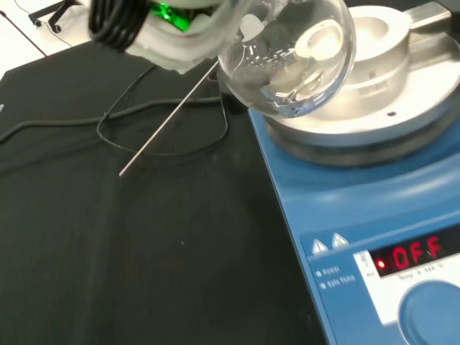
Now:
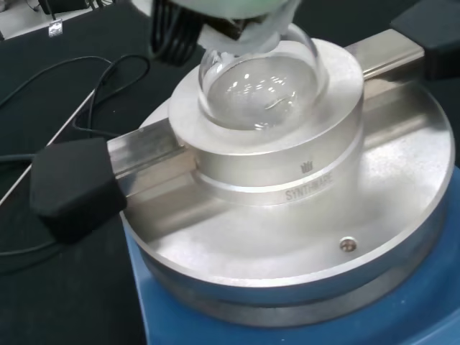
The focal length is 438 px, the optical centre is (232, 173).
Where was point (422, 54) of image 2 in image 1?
[449, 16]
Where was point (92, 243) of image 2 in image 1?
[222, 153]
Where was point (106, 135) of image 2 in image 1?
hidden
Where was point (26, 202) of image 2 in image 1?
[176, 129]
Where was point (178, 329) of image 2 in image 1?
[290, 171]
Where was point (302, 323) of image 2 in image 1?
[362, 162]
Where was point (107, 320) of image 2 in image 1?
[235, 193]
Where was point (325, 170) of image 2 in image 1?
[383, 77]
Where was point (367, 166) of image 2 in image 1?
[409, 79]
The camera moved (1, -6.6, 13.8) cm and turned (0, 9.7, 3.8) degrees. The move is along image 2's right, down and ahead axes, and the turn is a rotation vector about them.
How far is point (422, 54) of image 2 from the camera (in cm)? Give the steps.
Match in image 1: (449, 16)
Lens distortion: small
Corrected for the turn = (449, 16) rotated by (0, -9.7, -3.8) degrees = (353, 15)
Disparity in x = 353 - 422 = -69 px
Pixels from centre = 353 - 232 = 121 px
Depth = (focal length * move right - pixels from centre * move ahead) / disparity = (438 * 1 - 121 * 13.8) / (-69) = (438 - 1669.8) / (-69) = -1231.8 / (-69) = 17.9 cm
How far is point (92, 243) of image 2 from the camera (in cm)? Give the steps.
Match in image 1: (222, 153)
Lens distortion: small
Corrected for the turn = (222, 153) rotated by (0, -9.7, -3.8) degrees = (146, 156)
Disparity in y = 156 - 243 = -87 px
Pixels from centre = 156 - 173 = -17 px
Depth = (focal length * move down - pixels from centre * move ahead) / disparity = (438 * (-6.6) - (-17) * 13.8) / (-87) = (-2890.8 - (-234.6)) / (-87) = -2656.2 / (-87) = 30.5 cm
